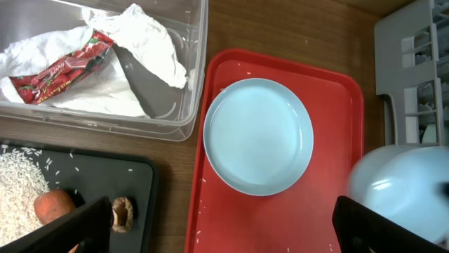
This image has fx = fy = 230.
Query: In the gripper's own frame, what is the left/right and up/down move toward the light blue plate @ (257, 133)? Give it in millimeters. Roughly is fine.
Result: The gripper should go 54 mm right and 103 mm down.
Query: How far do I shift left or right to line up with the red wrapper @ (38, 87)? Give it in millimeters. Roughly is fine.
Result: Around 229 mm left.
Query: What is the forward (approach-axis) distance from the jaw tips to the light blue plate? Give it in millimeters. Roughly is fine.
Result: Around 261 mm forward.
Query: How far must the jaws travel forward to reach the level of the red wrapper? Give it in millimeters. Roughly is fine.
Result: Around 198 mm to go.
